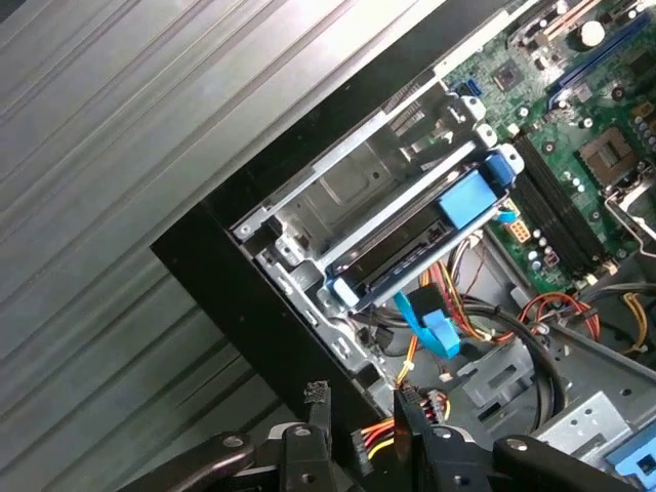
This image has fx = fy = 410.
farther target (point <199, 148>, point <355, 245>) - point <199, 148>
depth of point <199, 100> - 36.4 cm
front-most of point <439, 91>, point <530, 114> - point <439, 91>
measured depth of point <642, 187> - 35.8 cm
